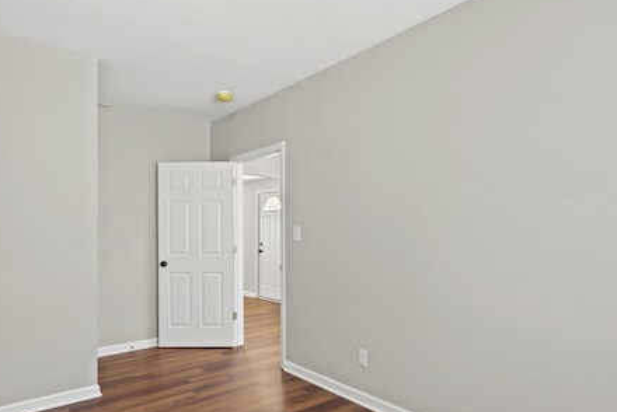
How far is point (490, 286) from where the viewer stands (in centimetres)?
225

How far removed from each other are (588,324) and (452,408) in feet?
2.96

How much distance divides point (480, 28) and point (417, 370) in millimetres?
2069

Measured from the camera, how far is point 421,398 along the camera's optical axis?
2498 mm

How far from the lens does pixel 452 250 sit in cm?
242

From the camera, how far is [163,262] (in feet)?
13.4

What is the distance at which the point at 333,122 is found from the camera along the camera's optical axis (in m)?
3.20

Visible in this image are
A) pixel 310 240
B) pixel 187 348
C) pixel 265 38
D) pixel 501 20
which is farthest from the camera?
pixel 187 348

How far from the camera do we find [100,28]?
254 centimetres

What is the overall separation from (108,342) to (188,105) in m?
2.58

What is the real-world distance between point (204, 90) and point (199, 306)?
7.23 ft

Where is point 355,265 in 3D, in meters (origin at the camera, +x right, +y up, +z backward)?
(0.34, -0.45, -2.96)

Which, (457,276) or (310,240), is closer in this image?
(457,276)

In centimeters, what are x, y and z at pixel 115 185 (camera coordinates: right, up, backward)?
(-204, 21, -396)

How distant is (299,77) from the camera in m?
3.45

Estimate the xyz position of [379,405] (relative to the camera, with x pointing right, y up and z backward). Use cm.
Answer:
(48, -140, -270)

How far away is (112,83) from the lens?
3.41m

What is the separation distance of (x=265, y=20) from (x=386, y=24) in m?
0.77

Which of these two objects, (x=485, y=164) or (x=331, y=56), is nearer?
(x=485, y=164)

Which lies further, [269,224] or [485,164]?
[269,224]

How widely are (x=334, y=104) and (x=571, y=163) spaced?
1.69 metres

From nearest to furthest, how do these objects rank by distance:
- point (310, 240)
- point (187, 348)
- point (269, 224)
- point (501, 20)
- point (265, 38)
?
point (501, 20), point (265, 38), point (310, 240), point (187, 348), point (269, 224)

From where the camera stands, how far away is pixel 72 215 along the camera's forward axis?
2.72 meters
